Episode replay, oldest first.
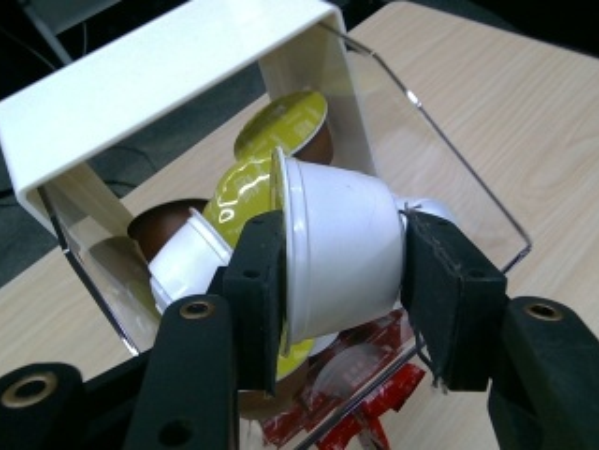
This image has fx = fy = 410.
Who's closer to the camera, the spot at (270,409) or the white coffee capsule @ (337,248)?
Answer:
The white coffee capsule @ (337,248)
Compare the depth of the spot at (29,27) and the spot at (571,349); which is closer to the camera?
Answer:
The spot at (571,349)
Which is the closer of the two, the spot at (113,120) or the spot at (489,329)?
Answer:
The spot at (489,329)
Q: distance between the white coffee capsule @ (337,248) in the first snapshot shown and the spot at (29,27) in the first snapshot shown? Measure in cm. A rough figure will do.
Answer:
203 centimeters
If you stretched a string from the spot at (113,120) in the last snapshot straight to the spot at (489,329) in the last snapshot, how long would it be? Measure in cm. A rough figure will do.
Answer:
14 centimeters
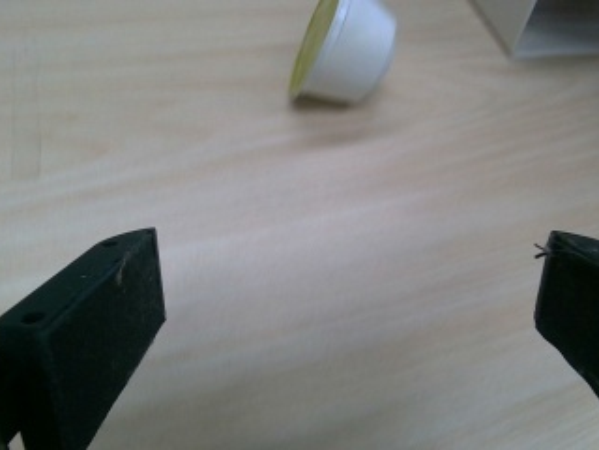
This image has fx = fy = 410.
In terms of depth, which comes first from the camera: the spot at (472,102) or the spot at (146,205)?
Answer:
The spot at (146,205)
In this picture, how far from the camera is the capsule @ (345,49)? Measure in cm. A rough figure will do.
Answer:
15 centimeters
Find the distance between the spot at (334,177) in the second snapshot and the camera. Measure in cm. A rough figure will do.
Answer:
16 centimeters
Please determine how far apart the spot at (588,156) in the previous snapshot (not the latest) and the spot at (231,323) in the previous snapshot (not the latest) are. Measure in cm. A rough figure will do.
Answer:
45 centimeters
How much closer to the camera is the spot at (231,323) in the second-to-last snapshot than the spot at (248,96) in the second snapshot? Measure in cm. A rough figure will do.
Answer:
11 centimeters
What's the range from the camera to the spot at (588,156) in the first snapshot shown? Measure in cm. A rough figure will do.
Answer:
39 centimeters
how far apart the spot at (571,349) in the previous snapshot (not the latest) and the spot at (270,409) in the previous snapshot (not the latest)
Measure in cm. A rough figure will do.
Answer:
12 centimeters
